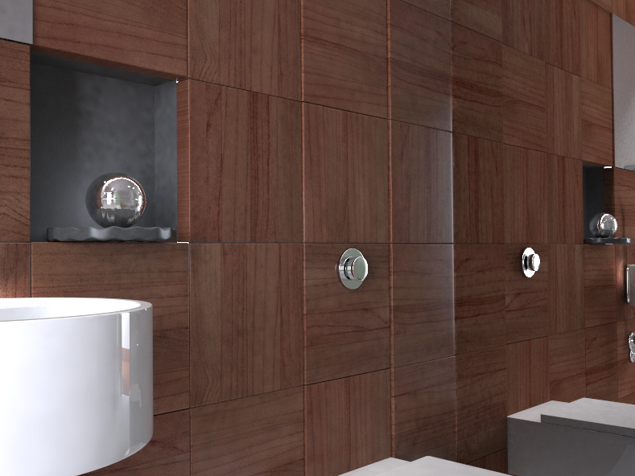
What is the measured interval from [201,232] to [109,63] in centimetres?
36

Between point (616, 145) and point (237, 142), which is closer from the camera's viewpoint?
point (237, 142)

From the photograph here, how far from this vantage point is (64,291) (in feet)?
3.85

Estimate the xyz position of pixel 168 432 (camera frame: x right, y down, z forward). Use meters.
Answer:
(-0.28, 0.36, 1.32)

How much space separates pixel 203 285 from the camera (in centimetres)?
139

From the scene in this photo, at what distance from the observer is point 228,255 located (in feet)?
4.71

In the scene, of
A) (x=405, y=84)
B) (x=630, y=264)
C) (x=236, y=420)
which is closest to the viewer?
(x=236, y=420)

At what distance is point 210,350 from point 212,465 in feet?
0.74

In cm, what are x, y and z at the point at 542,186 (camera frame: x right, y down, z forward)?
(58, -13, 187)

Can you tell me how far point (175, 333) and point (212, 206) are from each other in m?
0.26

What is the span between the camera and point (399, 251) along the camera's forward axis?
185cm

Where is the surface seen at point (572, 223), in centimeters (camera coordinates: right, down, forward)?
(64, -4, 181)

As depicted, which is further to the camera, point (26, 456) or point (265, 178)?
point (265, 178)

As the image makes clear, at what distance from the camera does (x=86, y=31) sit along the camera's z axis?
1213 mm

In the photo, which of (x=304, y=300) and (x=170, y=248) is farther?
(x=304, y=300)

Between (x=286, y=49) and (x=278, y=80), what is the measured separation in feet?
0.25

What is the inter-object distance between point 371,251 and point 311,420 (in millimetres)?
440

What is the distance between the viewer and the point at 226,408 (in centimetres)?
143

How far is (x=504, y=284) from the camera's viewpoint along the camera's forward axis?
6.36 feet

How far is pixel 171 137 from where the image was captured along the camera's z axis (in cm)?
141

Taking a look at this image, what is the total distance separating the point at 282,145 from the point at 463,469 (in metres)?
0.84

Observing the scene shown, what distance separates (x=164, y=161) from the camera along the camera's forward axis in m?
1.43

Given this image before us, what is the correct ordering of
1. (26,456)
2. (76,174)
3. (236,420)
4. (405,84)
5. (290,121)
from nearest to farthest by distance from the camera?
1. (26,456)
2. (76,174)
3. (236,420)
4. (290,121)
5. (405,84)
